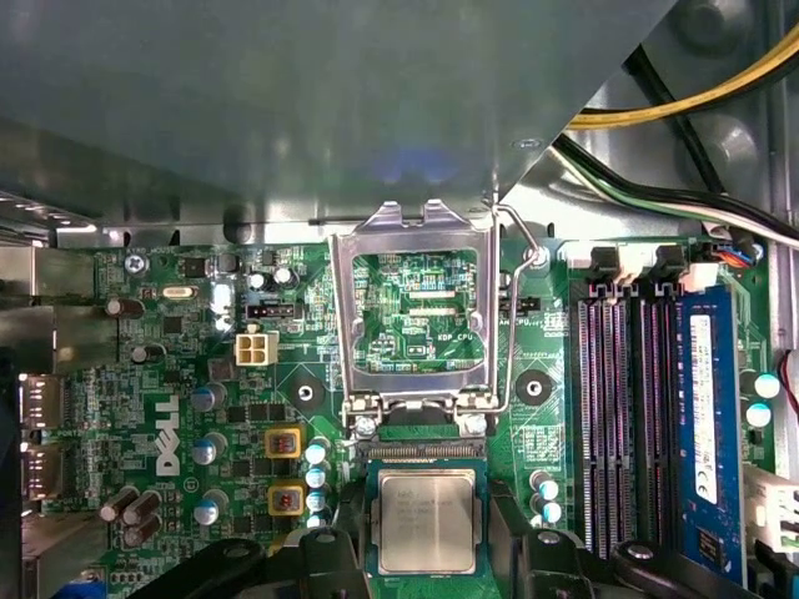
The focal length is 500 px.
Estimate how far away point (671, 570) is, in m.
0.097
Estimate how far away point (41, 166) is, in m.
0.107
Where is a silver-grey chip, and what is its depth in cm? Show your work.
Position in the image: (428, 527)
Endpoints: (426, 469), (426, 573)
Span in pixels = 573 - 469 = 104 px
Actual span ~ 3.3 cm
Distance from the camera = focal length * actual span / span in pixels = 500 * 3.3 / 104 = 15.9 cm
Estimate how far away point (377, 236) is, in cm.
13.8
